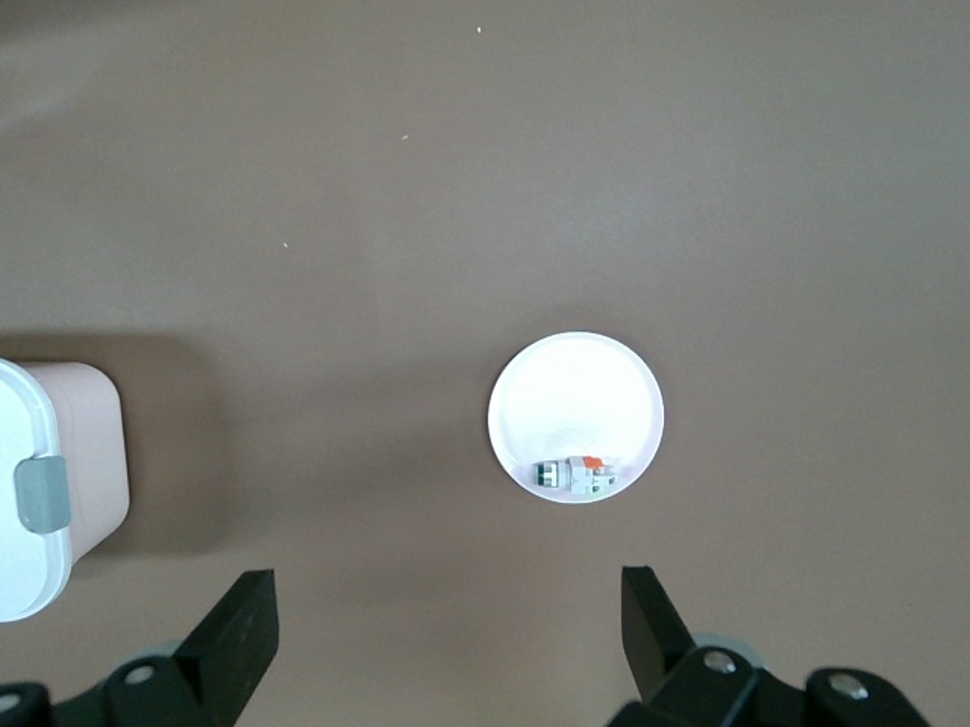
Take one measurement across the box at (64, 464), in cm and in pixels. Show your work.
True span ≈ 21.2 cm
Opposite edges: (64, 364), (64, 586)
Span in the image = 586 − 364 = 222 px
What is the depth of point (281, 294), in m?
0.627
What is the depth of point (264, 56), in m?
0.595
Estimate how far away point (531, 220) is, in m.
0.614
